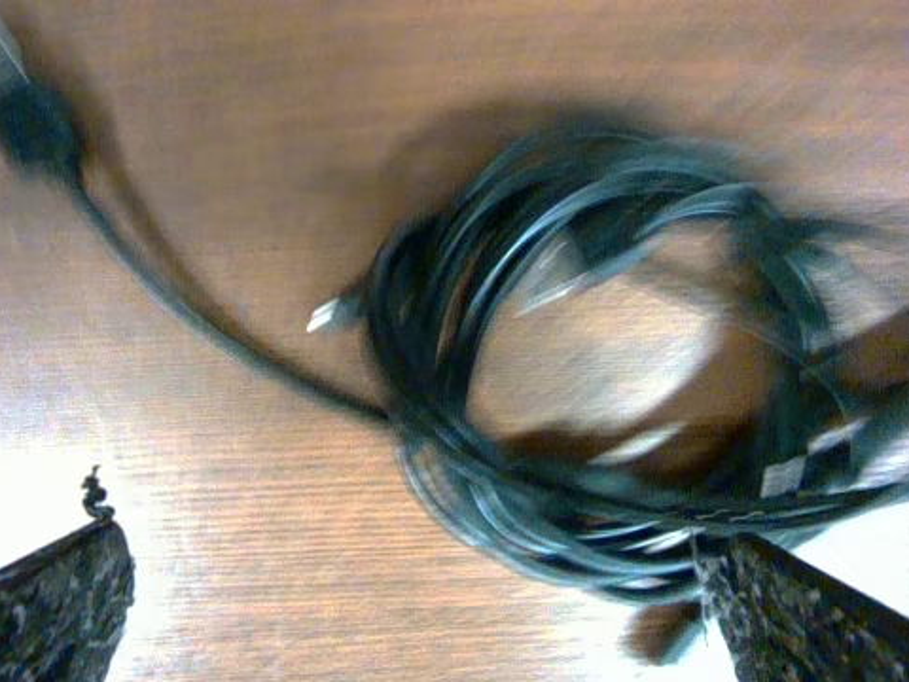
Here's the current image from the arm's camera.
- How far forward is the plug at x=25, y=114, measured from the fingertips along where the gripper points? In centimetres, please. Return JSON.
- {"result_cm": 5.6}
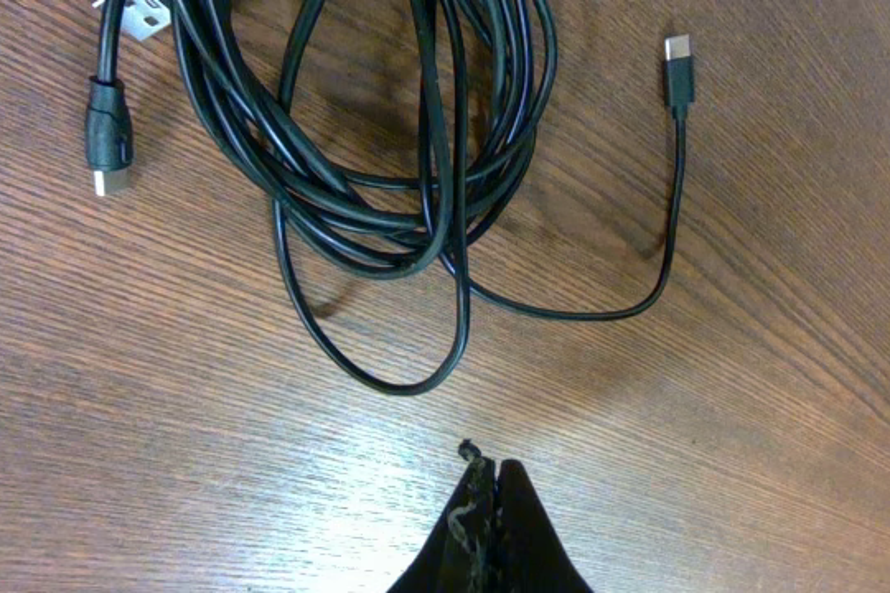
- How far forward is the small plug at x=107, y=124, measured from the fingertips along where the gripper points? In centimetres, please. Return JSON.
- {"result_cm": 5.8}
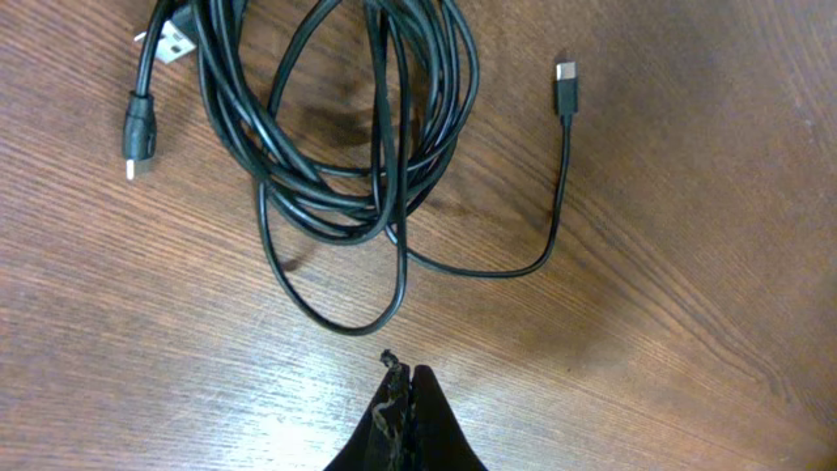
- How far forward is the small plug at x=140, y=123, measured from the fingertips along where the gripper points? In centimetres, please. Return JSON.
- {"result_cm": 6.0}
